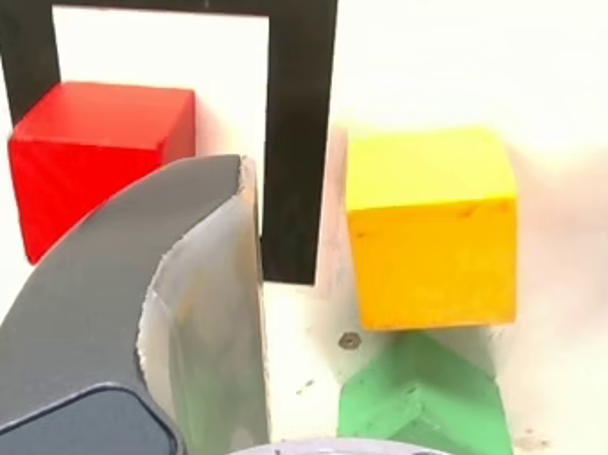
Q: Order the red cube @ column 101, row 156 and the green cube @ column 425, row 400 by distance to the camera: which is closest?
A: red cube
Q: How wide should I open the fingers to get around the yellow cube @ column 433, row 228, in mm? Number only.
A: 40
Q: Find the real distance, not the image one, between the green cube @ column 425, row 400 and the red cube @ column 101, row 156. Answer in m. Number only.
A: 0.120
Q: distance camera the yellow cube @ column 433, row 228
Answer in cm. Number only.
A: 17.3
